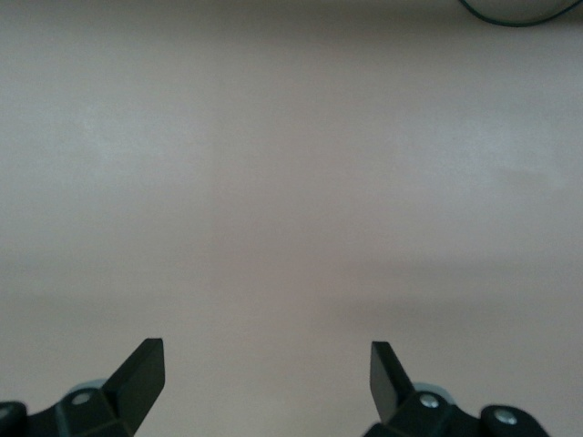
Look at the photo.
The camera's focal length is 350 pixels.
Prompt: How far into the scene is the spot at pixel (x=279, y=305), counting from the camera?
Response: About 57.8cm.

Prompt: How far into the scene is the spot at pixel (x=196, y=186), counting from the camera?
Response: About 55.4cm.

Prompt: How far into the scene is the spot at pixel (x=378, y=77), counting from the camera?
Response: About 55.3cm.

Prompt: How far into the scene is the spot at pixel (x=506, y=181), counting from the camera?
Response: About 57.6cm.

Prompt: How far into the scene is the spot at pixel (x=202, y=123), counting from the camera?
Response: About 54.7cm.

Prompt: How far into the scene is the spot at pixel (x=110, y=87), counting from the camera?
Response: About 53.7cm.

